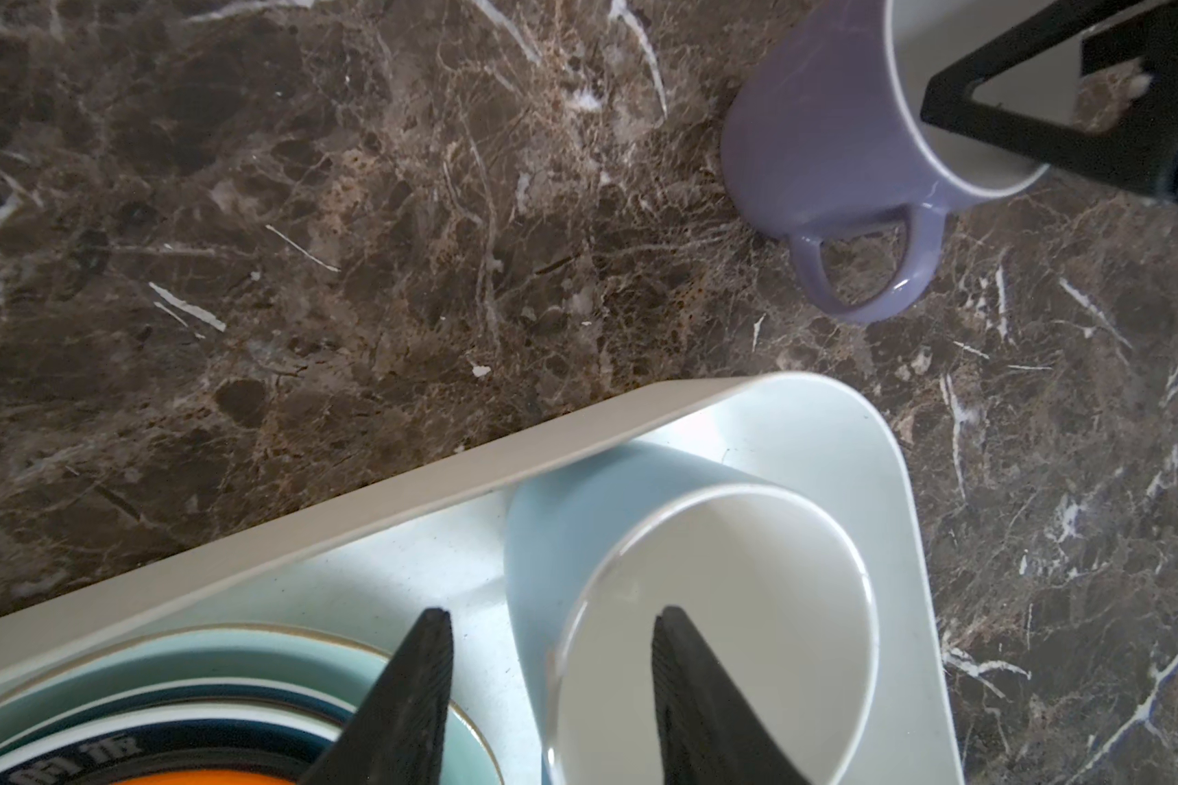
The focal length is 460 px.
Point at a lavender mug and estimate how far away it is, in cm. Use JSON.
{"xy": [834, 160], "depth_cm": 16.3}
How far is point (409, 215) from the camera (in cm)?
18.0
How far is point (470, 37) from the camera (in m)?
0.185
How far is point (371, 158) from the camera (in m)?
0.176
